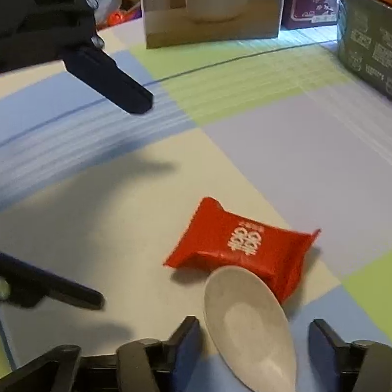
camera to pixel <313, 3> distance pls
approx. 34 centimeters
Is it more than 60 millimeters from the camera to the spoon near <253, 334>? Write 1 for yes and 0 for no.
1
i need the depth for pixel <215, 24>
approx. 32 centimeters
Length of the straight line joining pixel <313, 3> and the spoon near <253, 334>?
approx. 34 centimeters
